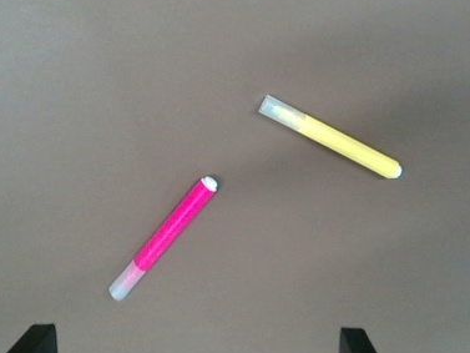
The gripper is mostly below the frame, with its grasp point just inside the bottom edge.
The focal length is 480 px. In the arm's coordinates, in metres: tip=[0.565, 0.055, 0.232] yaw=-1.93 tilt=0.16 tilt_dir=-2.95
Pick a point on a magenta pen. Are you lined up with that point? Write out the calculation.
Magenta pen: pixel (200, 195)
Going straight down, the gripper lands at: (193, 163)
Offset right in the picture ≈ 0.004 m
Offset up in the picture ≈ -0.024 m
Picture right, in the arm's axes = (cos(yaw), sin(yaw)) = (cos(-1.93), sin(-1.93)) = (-0.352, -0.936)
Picture up, in the arm's axes = (-sin(yaw), cos(yaw)) = (0.936, -0.352)
Move = offset right × picture right + offset up × picture up = 0.004 × (-0.352, -0.936) + (-0.024) × (0.936, -0.352) = (-0.024, 0.005) m
Goal = tip + move = (0.565, 0.055) + (-0.024, 0.005) = (0.541, 0.060) m
Distance to move = √((-0.024)² + 0.005²) = 0.025 m
Lined up (within 0.02 m)? 0.025 ≥ 0.02, so no
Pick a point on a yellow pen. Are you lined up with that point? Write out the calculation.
Yellow pen: pixel (279, 111)
Going straight down, the gripper lands at: (193, 163)
Offset right in the picture ≈ 0.070 m
Offset up in the picture ≈ 0.042 m
Picture right, in the arm's axes = (cos(yaw), sin(yaw)) = (cos(-1.93), sin(-1.93)) = (-0.352, -0.936)
Picture up, in the arm's axes = (-sin(yaw), cos(yaw)) = (0.936, -0.352)
Move = offset right × picture right + offset up × picture up = 0.070 × (-0.352, -0.936) + 0.042 × (0.936, -0.352) = (0.015, -0.080) m
Goal = tip + move = (0.565, 0.055) + (0.015, -0.080) = (0.580, -0.025) m
Distance to move = √(0.015² + (-0.080)²) = 0.081 m
Lined up (within 0.02 m)? 0.081 ≥ 0.02, so no
